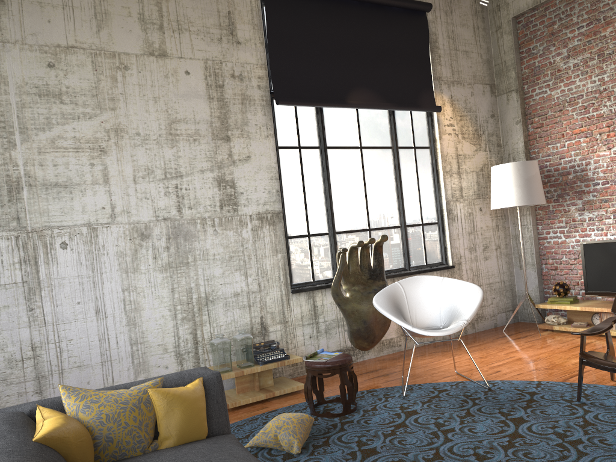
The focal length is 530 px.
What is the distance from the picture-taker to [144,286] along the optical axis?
5188 mm

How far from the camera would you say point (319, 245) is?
633cm

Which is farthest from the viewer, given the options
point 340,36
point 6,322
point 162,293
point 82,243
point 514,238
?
point 514,238

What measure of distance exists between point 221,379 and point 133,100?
334 cm

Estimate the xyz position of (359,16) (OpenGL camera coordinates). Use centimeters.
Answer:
(64, 287, -660)

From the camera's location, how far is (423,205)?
7.19 metres

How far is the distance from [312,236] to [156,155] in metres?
2.00

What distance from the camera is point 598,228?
6.85 metres

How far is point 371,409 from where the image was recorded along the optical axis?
4.59m

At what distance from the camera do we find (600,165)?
22.2 feet

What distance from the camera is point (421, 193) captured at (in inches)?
283

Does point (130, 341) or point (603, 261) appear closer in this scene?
point (130, 341)

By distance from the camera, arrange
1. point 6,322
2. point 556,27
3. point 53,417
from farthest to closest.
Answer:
point 556,27, point 6,322, point 53,417

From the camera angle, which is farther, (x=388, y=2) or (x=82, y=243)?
(x=388, y=2)

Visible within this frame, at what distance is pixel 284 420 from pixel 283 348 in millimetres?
1995

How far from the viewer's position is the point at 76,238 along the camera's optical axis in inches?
193

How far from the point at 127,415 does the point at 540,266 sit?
6.60 metres

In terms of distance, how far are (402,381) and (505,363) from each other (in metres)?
1.19

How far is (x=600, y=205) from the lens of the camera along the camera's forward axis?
22.3ft

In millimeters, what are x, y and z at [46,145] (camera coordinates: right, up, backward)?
(-2355, 922, -4805)

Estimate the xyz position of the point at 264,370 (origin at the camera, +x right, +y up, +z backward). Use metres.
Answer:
(-0.41, -1.17, -5.12)

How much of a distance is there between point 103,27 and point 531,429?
200 inches

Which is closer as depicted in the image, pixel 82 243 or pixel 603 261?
pixel 82 243
